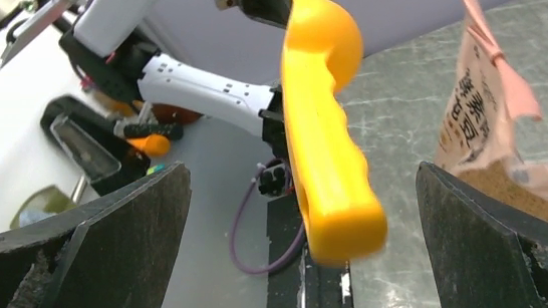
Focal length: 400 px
Taken left-right from the claw, the bag at 491,96 is located 5.5in right.
Along the tool axis, the bag at 491,96 sits beyond the tool tip by 5.1in.
Centering the tool tip on the yellow-orange scoop at 343,217 calls for a sideways translation of 0.5in right.
